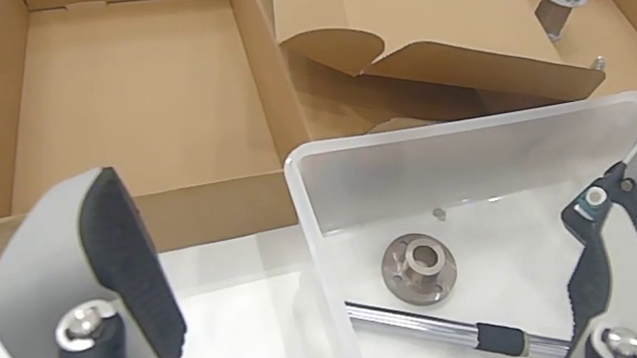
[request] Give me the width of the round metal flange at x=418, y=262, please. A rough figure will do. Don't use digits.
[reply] Two inches
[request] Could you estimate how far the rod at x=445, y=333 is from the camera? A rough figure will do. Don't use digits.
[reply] Thirteen inches
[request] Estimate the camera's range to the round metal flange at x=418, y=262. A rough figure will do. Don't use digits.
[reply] Fifteen inches
